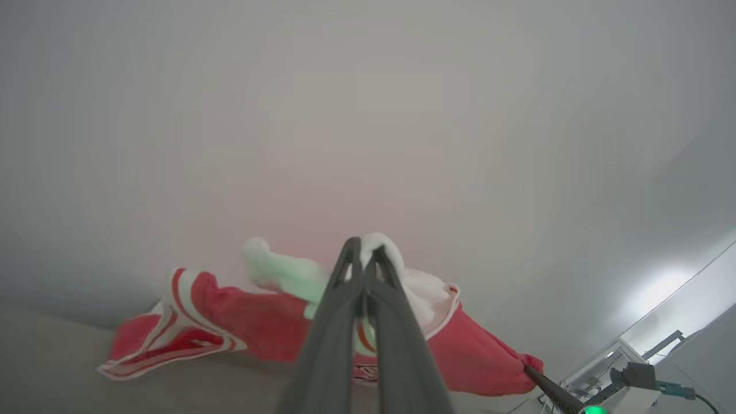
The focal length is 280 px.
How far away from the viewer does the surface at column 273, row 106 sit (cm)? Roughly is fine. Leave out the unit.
28
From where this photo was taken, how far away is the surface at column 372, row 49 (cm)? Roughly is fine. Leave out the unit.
29
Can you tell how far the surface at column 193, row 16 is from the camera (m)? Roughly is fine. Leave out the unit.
0.23
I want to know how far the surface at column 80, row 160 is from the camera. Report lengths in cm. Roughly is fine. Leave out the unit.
27
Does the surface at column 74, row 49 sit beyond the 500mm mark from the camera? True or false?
False
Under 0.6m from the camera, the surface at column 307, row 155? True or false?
True
